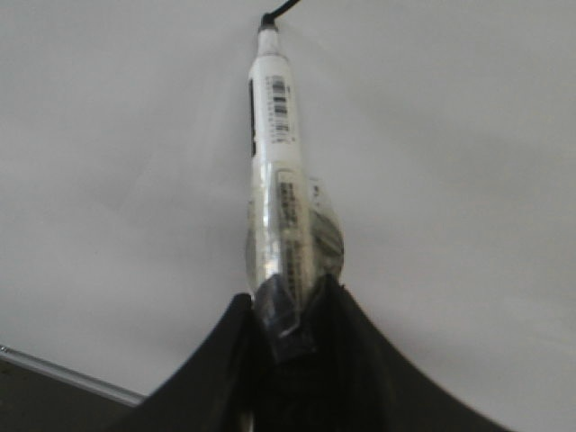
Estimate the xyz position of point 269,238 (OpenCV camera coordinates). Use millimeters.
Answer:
(-5, 10, 136)

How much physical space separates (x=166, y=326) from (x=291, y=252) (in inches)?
6.66

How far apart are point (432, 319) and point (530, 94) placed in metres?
0.109

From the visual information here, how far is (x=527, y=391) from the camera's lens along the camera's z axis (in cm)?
22.3

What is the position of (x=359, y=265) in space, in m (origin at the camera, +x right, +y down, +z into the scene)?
(0.035, 0.028, 0.209)

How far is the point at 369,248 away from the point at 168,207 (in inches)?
3.88

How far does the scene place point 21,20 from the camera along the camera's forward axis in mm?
188

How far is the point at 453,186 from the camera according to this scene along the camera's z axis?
0.603 feet

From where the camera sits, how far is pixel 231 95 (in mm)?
182

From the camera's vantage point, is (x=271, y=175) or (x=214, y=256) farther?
(x=214, y=256)

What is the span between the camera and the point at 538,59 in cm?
15.6

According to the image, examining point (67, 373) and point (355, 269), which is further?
point (67, 373)

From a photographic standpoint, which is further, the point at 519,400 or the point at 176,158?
the point at 519,400

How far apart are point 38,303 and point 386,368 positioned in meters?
0.284

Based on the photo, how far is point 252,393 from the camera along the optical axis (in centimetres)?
7.3

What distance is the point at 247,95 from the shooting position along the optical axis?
181 mm

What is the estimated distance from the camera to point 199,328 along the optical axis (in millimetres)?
266
